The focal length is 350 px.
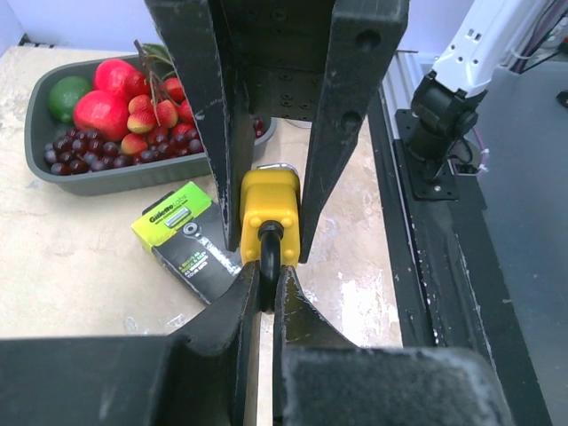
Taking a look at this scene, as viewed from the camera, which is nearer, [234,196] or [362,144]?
[234,196]

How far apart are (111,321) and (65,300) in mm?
67

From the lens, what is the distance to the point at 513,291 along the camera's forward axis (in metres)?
0.457

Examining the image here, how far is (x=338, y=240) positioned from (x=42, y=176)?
402 millimetres

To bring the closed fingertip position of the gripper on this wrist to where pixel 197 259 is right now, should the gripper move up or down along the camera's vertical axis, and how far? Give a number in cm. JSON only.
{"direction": "down", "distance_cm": 2.7}

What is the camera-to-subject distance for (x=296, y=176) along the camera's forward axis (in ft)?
0.536

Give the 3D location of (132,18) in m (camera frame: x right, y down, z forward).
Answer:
(-0.316, -0.398, 0.689)

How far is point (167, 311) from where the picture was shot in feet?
1.383

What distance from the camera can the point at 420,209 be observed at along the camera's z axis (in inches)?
20.63

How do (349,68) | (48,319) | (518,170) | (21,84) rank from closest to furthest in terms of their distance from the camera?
1. (349,68)
2. (48,319)
3. (518,170)
4. (21,84)

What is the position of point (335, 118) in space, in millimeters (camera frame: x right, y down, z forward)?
(18, -37, 133)

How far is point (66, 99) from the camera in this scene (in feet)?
1.747

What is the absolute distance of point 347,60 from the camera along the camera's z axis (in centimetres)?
11.4

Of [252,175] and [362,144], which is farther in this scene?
[362,144]

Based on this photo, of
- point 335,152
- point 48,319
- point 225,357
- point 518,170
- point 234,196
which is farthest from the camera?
point 518,170

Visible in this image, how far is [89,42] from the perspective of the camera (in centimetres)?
73.5

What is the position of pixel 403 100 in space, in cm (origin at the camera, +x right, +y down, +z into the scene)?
(21.9, -22.2, 66.3)

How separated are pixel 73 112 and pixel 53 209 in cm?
15.6

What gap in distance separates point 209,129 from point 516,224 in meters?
0.533

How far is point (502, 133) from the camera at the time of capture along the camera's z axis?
0.622m

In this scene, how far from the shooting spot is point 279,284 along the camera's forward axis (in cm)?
12.0

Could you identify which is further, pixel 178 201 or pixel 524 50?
pixel 524 50

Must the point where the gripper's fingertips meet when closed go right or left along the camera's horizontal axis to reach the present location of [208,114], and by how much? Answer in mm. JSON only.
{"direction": "left", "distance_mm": 25}

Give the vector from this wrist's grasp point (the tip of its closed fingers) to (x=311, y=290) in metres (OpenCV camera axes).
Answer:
(0.036, 0.072, 0.300)

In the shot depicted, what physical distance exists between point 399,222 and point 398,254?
54mm

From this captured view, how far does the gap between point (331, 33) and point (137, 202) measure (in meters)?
0.463

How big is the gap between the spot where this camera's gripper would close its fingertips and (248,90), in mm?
90
